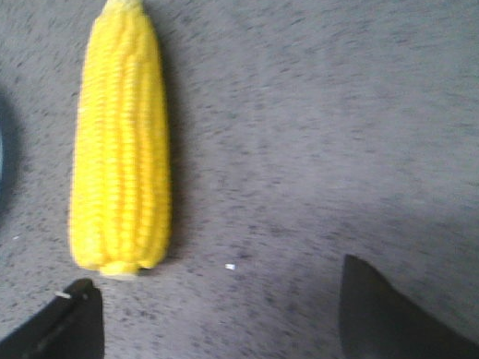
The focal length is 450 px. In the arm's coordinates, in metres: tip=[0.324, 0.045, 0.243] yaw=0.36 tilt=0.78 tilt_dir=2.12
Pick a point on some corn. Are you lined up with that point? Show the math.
Corn: at (120, 198)
Spot straight below the gripper: (273, 342)
Gap right in the picture ≈ -0.066 m
Gap up in the picture ≈ 0.066 m
Picture right, in the arm's axes = (cos(yaw), sin(yaw)) = (cos(0.36), sin(0.36)) = (0.936, 0.352)
Picture up, in the arm's axes = (-sin(yaw), cos(yaw)) = (-0.352, 0.936)
Move = gap right · picture right + gap up · picture up = -0.066 · (0.936, 0.352) + 0.066 · (-0.352, 0.936) = (-0.085, 0.039) m
Target = tip + move = (0.324, 0.045) + (-0.085, 0.039) = (0.239, 0.084) m
Distance to move = √((-0.085)² + 0.039²) = 0.094 m
Lined up (within 0.02 m)? 0.094 ≥ 0.02, so no
